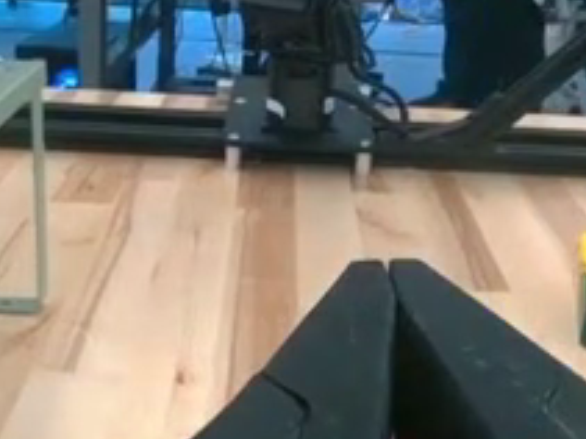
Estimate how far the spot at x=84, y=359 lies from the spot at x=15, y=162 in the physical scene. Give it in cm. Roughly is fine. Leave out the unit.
30
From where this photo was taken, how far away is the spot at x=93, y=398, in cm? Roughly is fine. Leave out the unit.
44
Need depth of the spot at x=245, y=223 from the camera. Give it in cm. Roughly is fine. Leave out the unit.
64
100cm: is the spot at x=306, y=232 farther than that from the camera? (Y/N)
N.
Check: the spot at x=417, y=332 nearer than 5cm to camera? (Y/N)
N.
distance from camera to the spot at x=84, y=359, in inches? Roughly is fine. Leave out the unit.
18
